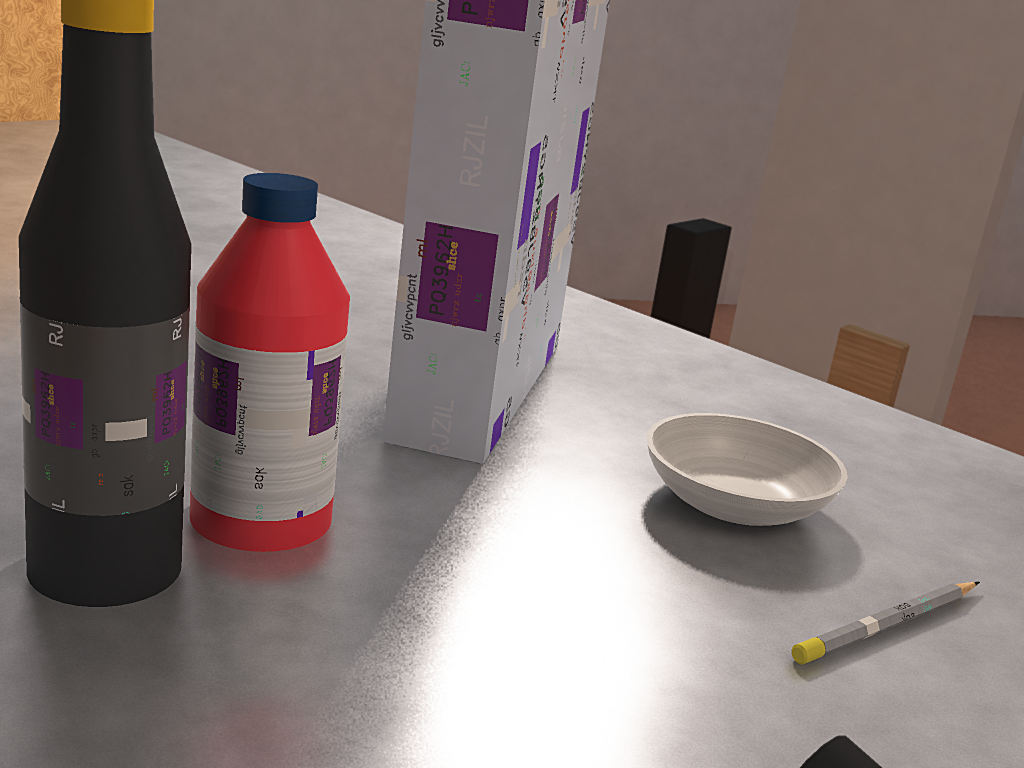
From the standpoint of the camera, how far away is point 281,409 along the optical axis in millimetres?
491

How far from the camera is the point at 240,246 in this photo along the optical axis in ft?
1.58

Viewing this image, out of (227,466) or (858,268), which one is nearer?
(227,466)

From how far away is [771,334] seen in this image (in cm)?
277.2

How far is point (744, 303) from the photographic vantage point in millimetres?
2803

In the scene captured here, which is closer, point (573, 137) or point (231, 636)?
point (231, 636)

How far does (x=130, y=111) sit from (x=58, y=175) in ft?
0.11

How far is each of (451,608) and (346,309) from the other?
13.2 cm

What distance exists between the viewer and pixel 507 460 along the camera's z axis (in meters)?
0.63

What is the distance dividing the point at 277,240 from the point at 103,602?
157 millimetres

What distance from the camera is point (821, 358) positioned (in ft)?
8.85

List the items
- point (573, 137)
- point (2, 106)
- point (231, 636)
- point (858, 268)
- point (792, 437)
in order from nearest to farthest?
point (231, 636) → point (792, 437) → point (573, 137) → point (2, 106) → point (858, 268)

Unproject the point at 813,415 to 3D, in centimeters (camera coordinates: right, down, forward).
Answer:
(18.9, 2.0, 75.1)

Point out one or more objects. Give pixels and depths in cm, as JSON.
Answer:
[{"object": "bowl", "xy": [744, 468], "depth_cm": 64.5}]

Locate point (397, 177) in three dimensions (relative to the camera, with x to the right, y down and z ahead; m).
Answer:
(-0.349, -0.629, 3.642)

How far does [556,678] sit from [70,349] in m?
0.22

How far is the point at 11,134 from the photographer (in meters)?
1.19

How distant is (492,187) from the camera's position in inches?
22.50
